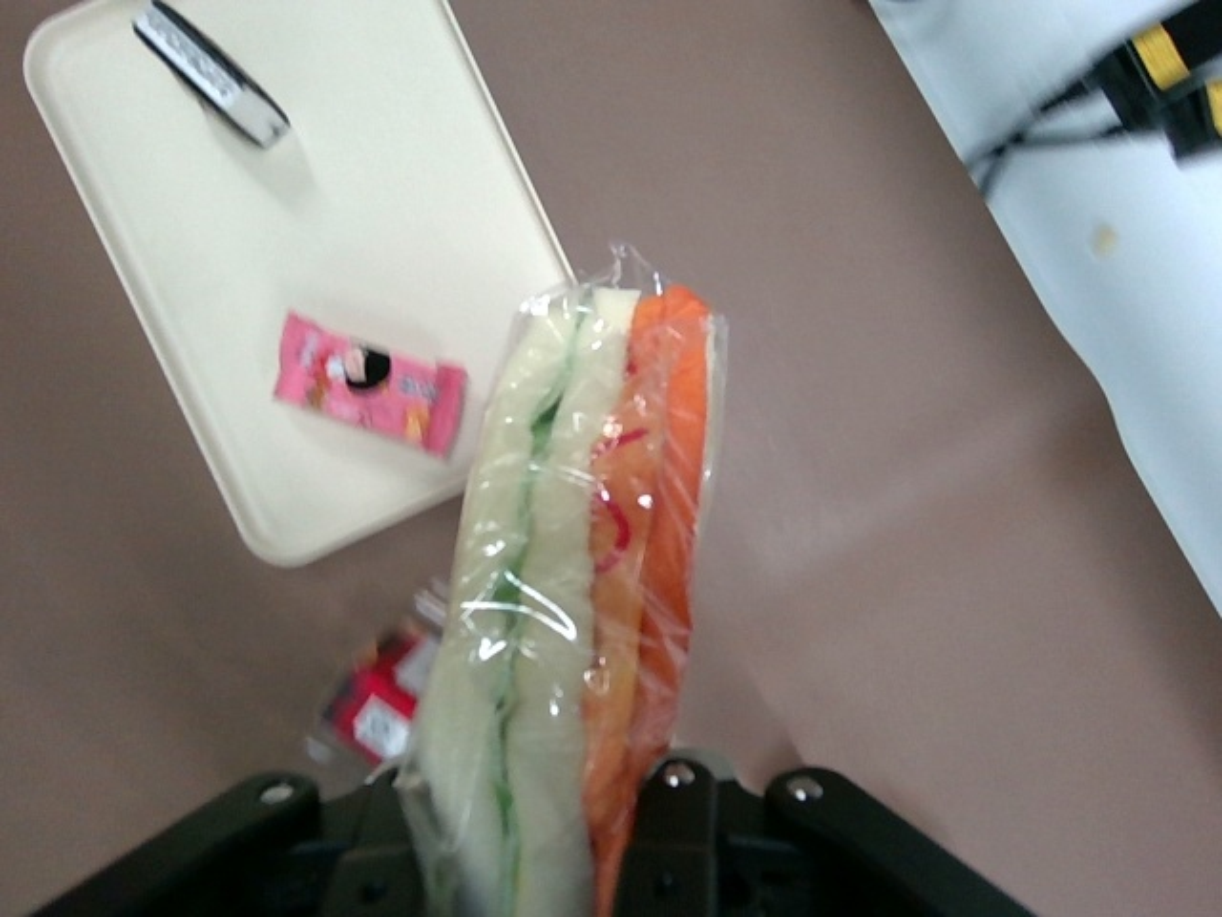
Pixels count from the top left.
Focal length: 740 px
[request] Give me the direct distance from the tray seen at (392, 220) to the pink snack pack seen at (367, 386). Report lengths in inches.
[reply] I get 4.6 in.
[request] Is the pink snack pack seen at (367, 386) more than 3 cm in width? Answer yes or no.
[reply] Yes.
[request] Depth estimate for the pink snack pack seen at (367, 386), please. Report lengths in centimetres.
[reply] Somewhere near 44.5 cm.
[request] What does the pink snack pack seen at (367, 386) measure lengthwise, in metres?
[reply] Looks like 0.115 m.
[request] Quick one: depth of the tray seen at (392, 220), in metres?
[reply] 0.477 m, roughly.
